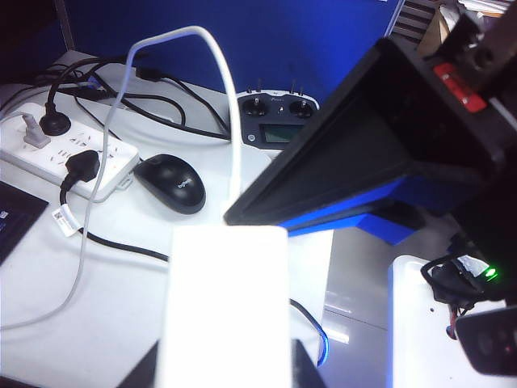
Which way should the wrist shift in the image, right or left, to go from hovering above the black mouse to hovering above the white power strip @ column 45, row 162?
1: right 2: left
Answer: 2
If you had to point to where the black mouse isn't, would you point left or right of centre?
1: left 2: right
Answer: 2
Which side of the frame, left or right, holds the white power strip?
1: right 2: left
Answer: 2
